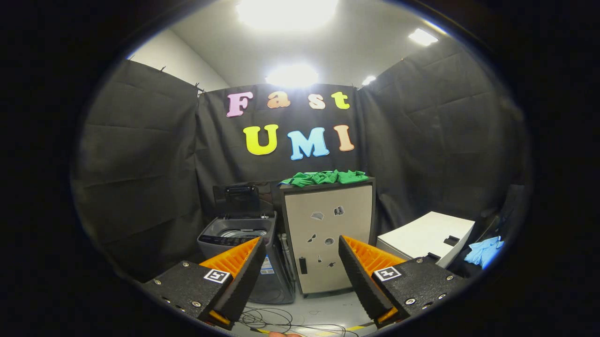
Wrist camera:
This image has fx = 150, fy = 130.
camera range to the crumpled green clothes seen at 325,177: 25 in
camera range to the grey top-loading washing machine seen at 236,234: 30 in
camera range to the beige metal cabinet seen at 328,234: 24 in
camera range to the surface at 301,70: 93 in
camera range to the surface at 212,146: 46 in
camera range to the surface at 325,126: 56 in
